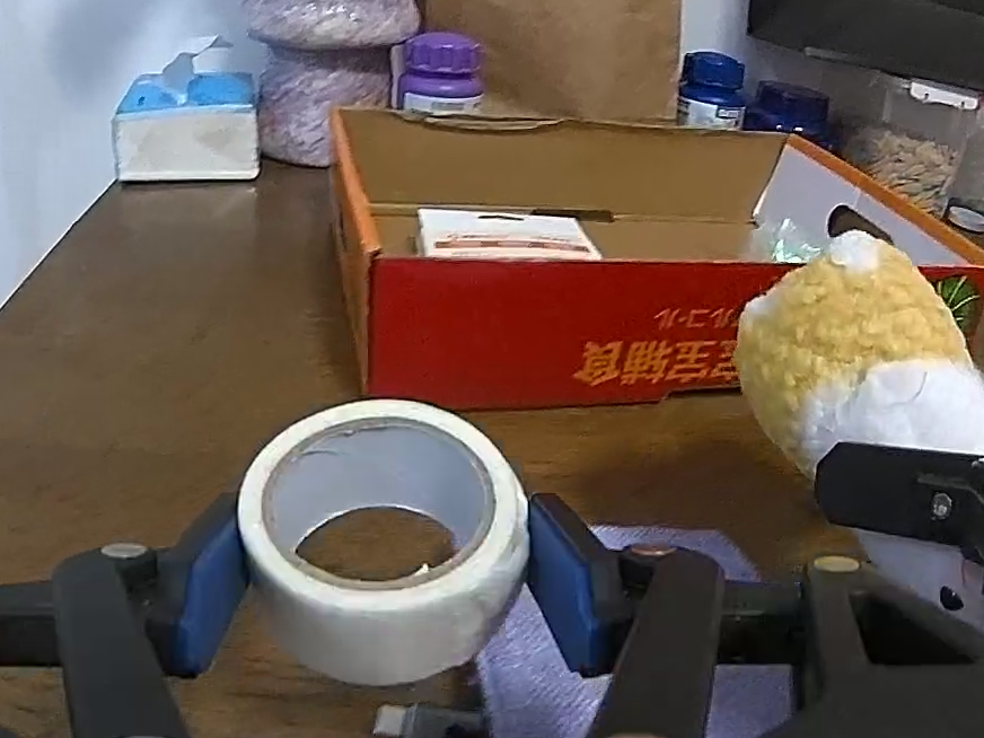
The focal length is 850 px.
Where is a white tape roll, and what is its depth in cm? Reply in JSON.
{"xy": [375, 451], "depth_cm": 16.1}
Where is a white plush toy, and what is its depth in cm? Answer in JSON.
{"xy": [851, 350], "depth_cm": 17.9}
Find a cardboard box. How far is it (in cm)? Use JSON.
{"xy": [638, 324], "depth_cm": 33.4}
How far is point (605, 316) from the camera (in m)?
0.329
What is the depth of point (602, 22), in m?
0.602
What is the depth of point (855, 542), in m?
0.274
